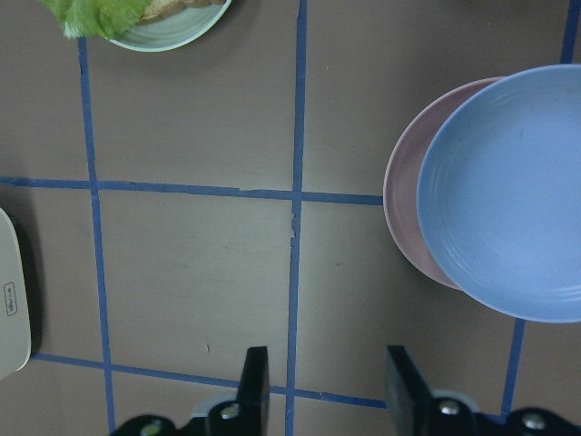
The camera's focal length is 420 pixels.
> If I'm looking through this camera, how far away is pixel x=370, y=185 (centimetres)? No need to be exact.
43 cm or so.
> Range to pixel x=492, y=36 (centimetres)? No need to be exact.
It's 38 cm away.
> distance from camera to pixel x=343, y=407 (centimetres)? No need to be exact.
Estimated at 50 cm.
